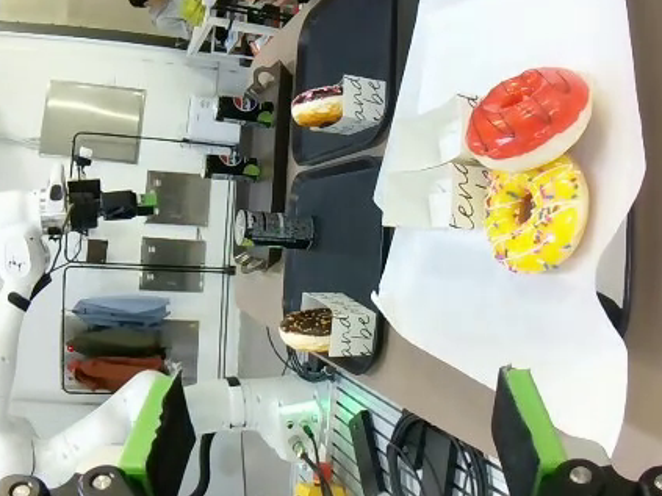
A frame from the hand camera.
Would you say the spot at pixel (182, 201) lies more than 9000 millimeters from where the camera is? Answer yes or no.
no
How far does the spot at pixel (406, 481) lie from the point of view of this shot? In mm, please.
826 millimeters
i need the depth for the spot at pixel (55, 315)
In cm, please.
402.3 centimeters
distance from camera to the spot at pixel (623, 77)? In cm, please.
29.7 centimeters
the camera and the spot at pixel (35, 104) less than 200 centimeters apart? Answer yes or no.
no
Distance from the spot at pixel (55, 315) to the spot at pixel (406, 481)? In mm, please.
3899 millimeters
